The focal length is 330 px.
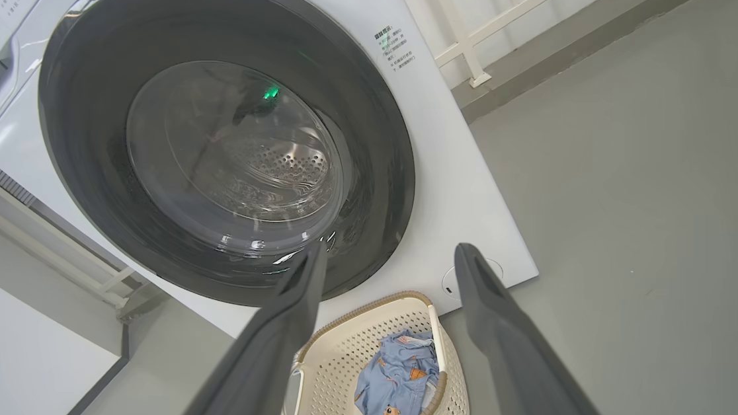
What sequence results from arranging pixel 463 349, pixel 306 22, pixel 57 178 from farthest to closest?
pixel 463 349 > pixel 57 178 > pixel 306 22

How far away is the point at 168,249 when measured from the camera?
0.49 metres

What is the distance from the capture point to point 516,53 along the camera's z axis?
1156 mm

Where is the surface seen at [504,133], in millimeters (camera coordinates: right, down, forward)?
(398, -221, 951)

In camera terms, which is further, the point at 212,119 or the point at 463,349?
the point at 463,349

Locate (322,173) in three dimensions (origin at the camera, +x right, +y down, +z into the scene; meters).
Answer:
(-0.068, -0.050, 0.481)

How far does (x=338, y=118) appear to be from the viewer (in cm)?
37.0

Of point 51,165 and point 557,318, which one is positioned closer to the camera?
point 51,165

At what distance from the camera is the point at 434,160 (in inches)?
16.92

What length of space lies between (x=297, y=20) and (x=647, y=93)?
85.1 cm

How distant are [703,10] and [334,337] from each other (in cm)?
128.4

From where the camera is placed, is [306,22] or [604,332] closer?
[306,22]

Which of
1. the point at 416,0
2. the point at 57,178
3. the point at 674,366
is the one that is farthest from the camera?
the point at 416,0

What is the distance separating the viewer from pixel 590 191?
637mm

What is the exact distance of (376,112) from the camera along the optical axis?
1.150 ft

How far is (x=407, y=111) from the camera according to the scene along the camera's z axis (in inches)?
15.39

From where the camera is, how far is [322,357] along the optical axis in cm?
61.2

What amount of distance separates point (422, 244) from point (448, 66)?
88.3 centimetres

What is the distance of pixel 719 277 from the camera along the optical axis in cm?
41.6

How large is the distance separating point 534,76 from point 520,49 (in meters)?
0.19

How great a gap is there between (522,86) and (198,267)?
3.456 feet

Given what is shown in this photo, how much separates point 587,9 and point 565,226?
95.5 centimetres

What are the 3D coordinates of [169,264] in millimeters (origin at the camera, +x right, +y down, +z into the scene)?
(-299, 84, 500)
